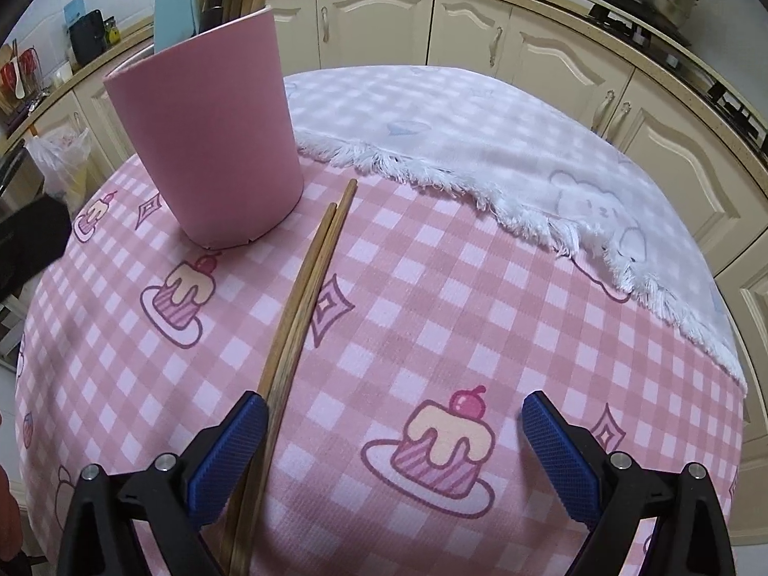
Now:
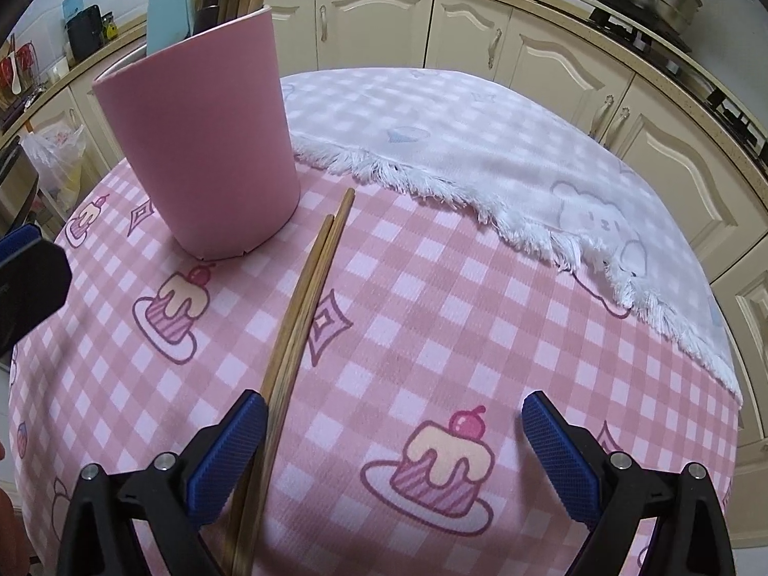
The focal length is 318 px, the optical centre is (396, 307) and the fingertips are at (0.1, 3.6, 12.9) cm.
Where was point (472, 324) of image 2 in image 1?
[472, 306]
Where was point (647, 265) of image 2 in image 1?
[646, 251]
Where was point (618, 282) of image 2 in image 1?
[616, 266]
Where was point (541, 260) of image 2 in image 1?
[539, 245]
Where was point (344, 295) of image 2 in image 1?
[346, 279]
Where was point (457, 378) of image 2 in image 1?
[457, 358]
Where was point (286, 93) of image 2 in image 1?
[289, 91]
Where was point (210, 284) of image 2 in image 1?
[216, 272]
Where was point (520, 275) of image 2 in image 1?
[518, 260]
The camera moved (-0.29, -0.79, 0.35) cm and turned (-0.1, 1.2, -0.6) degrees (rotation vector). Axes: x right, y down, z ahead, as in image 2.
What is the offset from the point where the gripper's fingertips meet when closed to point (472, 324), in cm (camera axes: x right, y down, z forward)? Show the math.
Same point in image 1: (472, 306)
Lens distortion: small
With the camera's turn undone = (472, 306) rotated by (0.1, -1.2, 0.6) degrees = (465, 306)
Shift in y = 306 − 324 = -18 px
Pixels from centre = 306 − 307 = -1 px
Depth = (focal length × move down − pixels from centre × move ahead) ÷ shift = (318 × (-0.79) − (-1) × 0.35) ÷ (-18) = (-251.22 − (-0.35)) ÷ (-18) = -250.87 ÷ (-18) = 13.9 cm
Right of the camera = (x − centre x) × depth ÷ focal length = (472 − 396) × 13.9 ÷ 318 = 3.3 cm
Down from the camera = (y − centre y) × depth ÷ focal length = (324 − 307) × 13.9 ÷ 318 = 0.7 cm
Offset = (right, down, depth) − fingertips = (3.3, 0.7, 13.9) − (0.1, 3.6, 12.9) = (3.2, -2.9, 1.0) cm
Between the fingers? no
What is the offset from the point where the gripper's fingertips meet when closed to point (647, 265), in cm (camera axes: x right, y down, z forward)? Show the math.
Same point in image 1: (646, 251)
Lens distortion: large, but it mostly cancels out here
With the camera's turn undone = (646, 251) rotated by (0.1, -1.2, 0.6) degrees = (636, 254)
Shift in x = 636 − 647 = -11 px
Pixels from centre = 636 − 396 = 240 px
Depth = (focal length × move right − pixels from centre × move ahead) ÷ shift = (318 × (-0.29) − 240 × 0.35) ÷ (-11) = (-92.22 − 84) ÷ (-11) = -176.22 ÷ (-11) = 16.0 cm
Right of the camera ≈ 16.6 cm
Down from the camera ≈ -2.7 cm
Offset = (right, down, depth) − fingertips = (16.6, -2.7, 16.0) − (0.1, 3.6, 12.9) = (16.5, -6.3, 3.1) cm
Between the fingers? no
